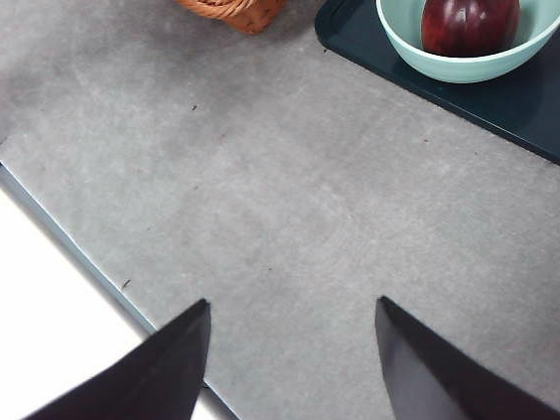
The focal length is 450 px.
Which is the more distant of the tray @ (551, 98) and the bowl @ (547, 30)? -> tray
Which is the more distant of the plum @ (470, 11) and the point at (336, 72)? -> point at (336, 72)
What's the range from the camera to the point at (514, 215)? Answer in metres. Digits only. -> 0.281
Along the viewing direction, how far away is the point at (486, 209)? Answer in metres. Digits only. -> 0.288
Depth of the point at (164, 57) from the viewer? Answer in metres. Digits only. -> 0.424
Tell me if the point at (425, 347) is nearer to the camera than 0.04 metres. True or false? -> false
